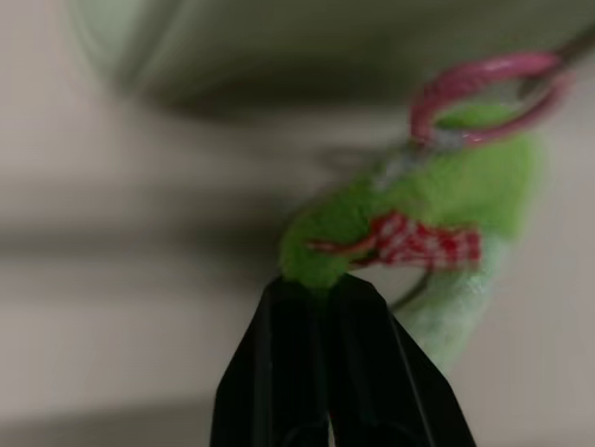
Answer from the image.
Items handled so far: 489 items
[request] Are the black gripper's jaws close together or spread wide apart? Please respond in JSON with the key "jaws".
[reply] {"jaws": "close together"}
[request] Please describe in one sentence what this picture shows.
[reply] The blurry picture shows a black gripper at a green plush item with a red and white checked bow and a pink ring, against a pale background.
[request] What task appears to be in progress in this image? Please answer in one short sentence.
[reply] The gripper appears to be grasping or handling a green plush keychain.
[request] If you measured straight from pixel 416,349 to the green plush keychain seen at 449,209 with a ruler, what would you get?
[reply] Roughly 1 inch.
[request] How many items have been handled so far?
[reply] 489 items
